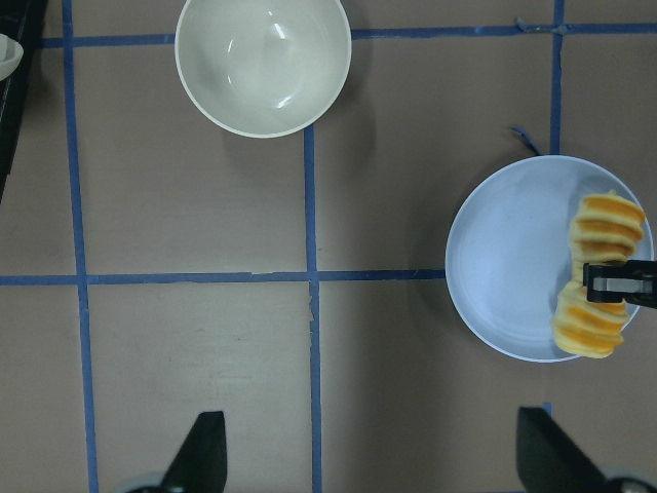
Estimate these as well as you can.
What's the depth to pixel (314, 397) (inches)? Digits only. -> 20
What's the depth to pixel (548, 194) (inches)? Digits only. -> 19
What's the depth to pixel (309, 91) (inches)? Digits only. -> 18
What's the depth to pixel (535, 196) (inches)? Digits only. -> 19
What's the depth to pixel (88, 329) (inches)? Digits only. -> 20
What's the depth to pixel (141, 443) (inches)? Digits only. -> 20
